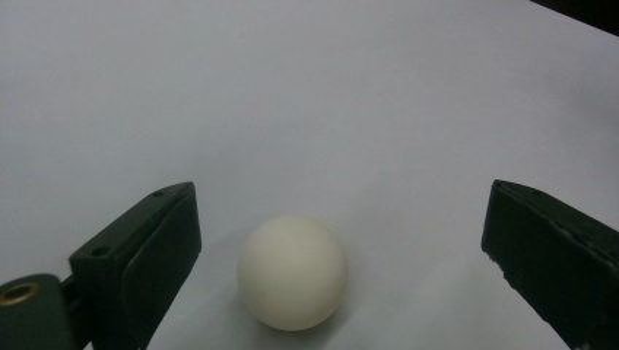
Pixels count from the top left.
Measured from the camera, the cream-white ball is 10.1 cm away.
The real width of the cream-white ball is roughly 3.8 cm.
